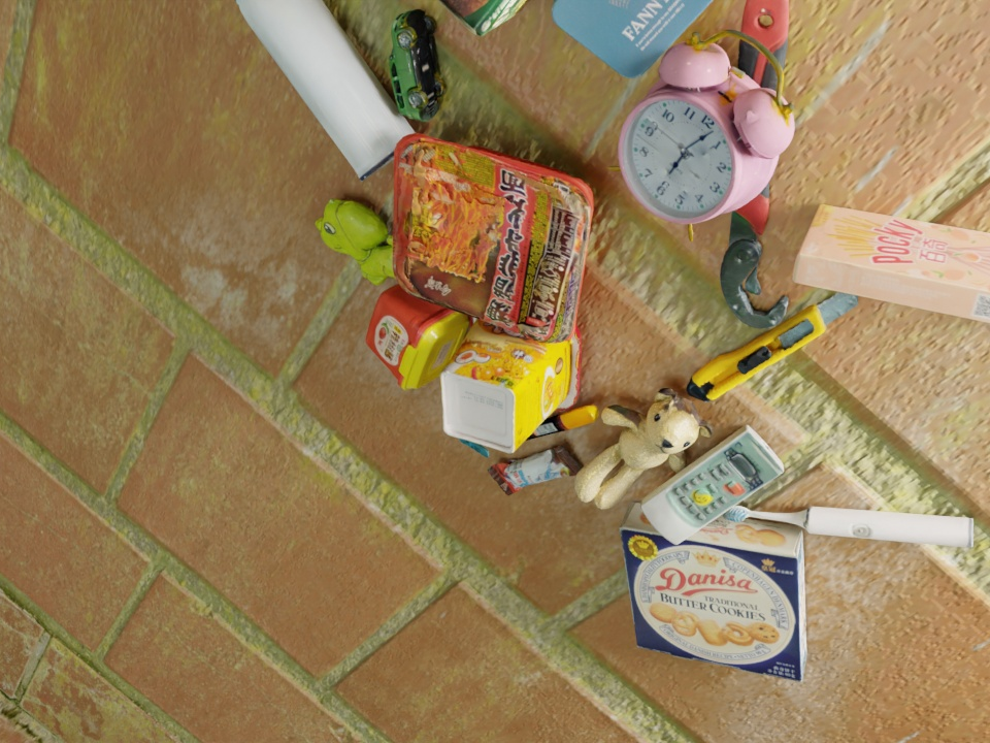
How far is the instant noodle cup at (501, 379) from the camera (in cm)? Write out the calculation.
Endpoints: (440, 384), (581, 384)
True span: about 13.4 cm
Span in the image = 581 - 440 = 141 px
Focal length: about 950 px
Distance = focal length * true span / span in the image = 950 * 13.4 / 141 = 90.3 cm
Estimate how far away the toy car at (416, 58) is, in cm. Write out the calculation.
Endpoints: (406, 11), (422, 122)
True span: about 9.6 cm
Span in the image = sqrt((422 - 406)^2 + (122 - 11)^2) = 112 px
Distance = focal length * true span / span in the image = 950 * 9.6 / 112 = 81.4 cm
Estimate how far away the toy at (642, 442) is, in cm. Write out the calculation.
Endpoints: (575, 493), (706, 423)
True span: about 14.3 cm
Span in the image = sqrt((706 - 575)^2 + (493 - 423)^2) = 149 px
Distance = focal length * true span / span in the image = 950 * 14.3 / 149 = 91.2 cm
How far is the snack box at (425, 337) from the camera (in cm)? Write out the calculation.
Endpoints: (369, 323), (453, 358)
True span: about 9.1 cm
Span in the image = sqrt((453 - 369)^2 + (358 - 323)^2) = 91 px
Distance = focal length * true span / span in the image = 950 * 9.1 / 91 = 95.0 cm
